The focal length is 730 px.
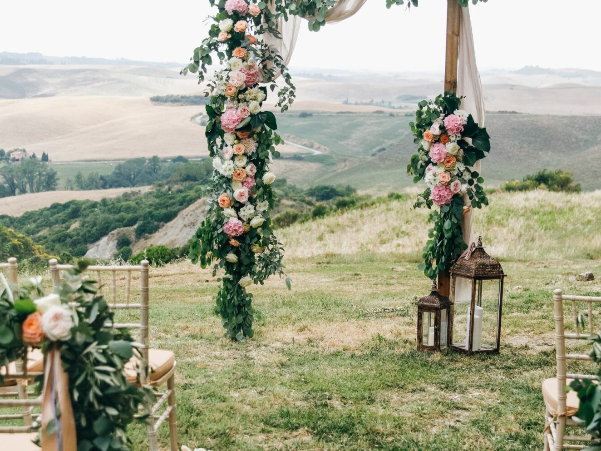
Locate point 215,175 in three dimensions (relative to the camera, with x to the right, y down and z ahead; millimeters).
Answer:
(-758, -453, 6556)

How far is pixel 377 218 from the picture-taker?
1810cm

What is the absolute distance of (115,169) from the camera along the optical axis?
147ft

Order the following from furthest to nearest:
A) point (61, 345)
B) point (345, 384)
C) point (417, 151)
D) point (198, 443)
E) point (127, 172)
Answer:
1. point (127, 172)
2. point (417, 151)
3. point (345, 384)
4. point (198, 443)
5. point (61, 345)

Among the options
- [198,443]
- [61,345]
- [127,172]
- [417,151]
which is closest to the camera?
[61,345]

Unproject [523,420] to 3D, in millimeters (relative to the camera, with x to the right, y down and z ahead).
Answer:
(1452, 1271, 4740)

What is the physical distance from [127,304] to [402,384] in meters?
2.60

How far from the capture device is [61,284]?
248 centimetres

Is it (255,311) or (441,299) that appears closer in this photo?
(441,299)

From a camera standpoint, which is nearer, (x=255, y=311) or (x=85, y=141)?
(x=255, y=311)

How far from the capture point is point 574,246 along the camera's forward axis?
45.8 ft

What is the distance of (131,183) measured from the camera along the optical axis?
4263 cm

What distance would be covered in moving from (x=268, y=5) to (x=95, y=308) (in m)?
4.41

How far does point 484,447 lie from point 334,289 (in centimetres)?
573

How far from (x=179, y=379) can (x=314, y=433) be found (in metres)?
1.46

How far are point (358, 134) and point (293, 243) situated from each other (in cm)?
3556

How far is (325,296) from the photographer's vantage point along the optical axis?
935 centimetres

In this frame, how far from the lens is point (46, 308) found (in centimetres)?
227

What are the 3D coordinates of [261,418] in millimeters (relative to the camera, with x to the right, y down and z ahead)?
(-252, 1255, 4773)

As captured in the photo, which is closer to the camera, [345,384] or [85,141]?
[345,384]

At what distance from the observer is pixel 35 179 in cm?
4341

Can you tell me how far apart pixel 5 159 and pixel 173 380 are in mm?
50445

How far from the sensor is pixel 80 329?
2.34 m
